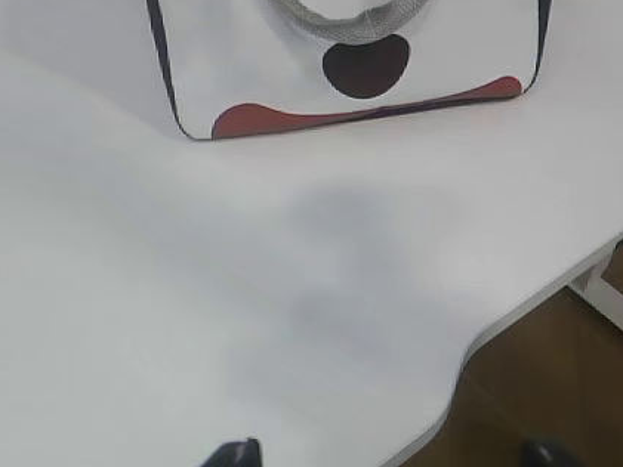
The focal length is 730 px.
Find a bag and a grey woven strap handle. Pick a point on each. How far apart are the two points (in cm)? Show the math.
Bag: pixel (252, 62), depth ~ 40.0 cm
Grey woven strap handle: pixel (373, 22), depth ~ 36.8 cm
Gap across the image ~ 6.7 cm
Depth gap = 40.0 - 36.8 = 3.2 cm
Straight-line distance = sqrt(gap across the image**2 + depth gap**2) = sqrt(6.7**2 + 3.2**2) = 7.4 cm
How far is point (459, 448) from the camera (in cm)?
103.6
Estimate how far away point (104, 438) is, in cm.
31.6
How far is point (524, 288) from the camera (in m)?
0.38
